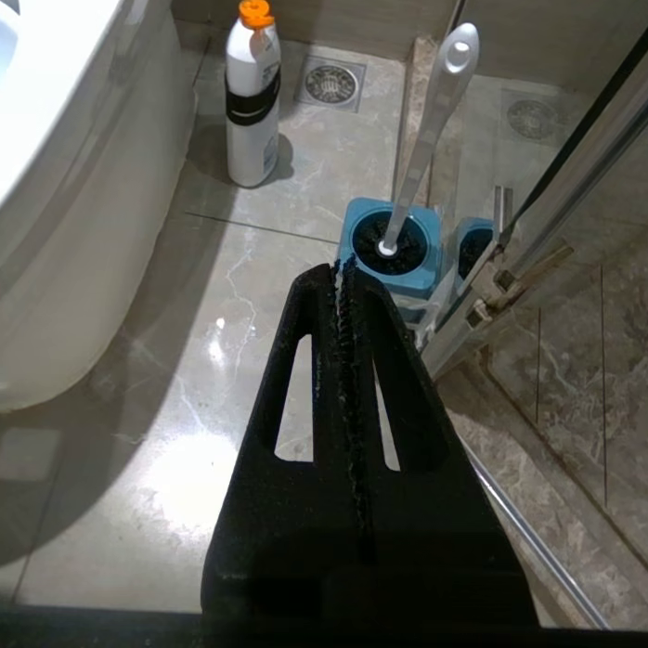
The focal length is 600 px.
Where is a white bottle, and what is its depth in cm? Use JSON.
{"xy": [251, 50], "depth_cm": 64.3}
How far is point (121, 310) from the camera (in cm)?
74.2
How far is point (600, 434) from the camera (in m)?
0.707
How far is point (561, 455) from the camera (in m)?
0.694
